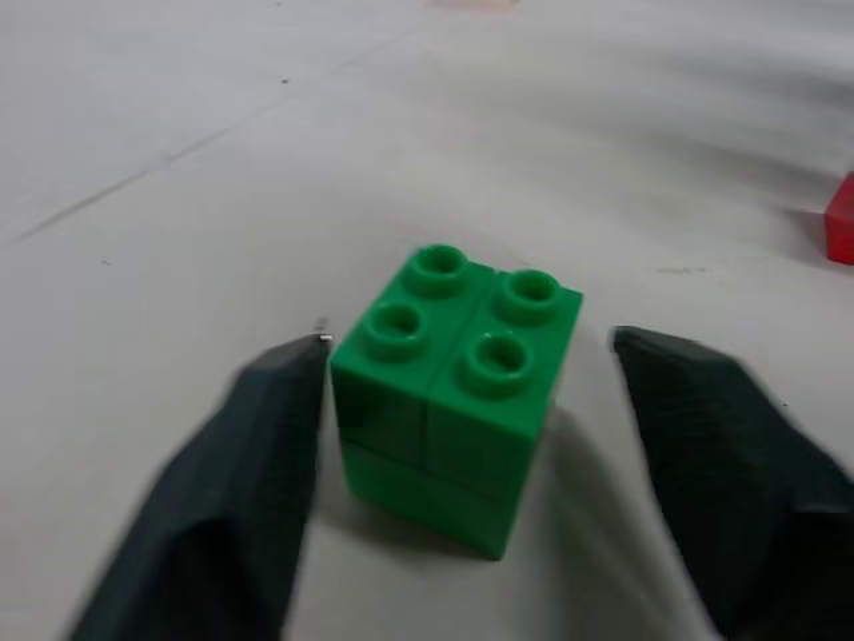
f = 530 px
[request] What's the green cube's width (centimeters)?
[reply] 3.5
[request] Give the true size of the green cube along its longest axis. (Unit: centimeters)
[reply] 5.0
